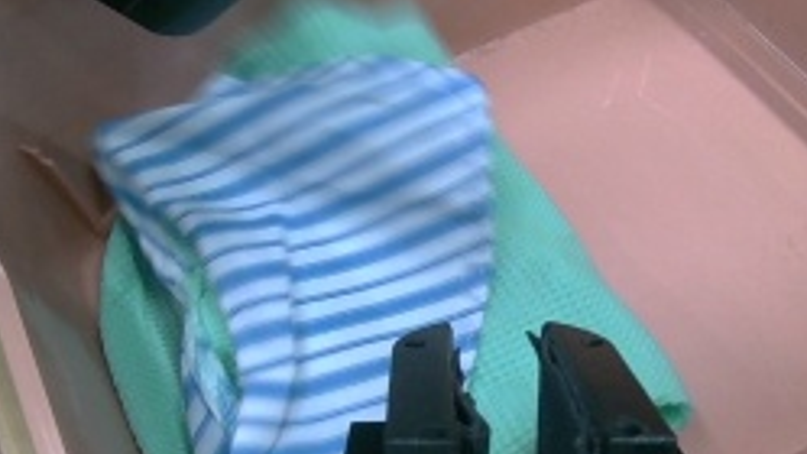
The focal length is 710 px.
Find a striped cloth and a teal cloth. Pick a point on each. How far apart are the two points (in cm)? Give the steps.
Striped cloth: pixel (303, 183), depth: about 19.2 cm
Teal cloth: pixel (549, 286), depth: about 18.5 cm
Gap in the image plane: about 7.2 cm
Depth gap = 19.2 - 18.5 = 0.7 cm
Straight-line distance = sqrt(gap in the image plane^2 + depth gap^2) = sqrt(7.2^2 + 0.7^2) = 7.2 cm
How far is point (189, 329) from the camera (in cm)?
18.5
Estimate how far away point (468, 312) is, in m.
0.183
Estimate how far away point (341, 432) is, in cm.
17.2
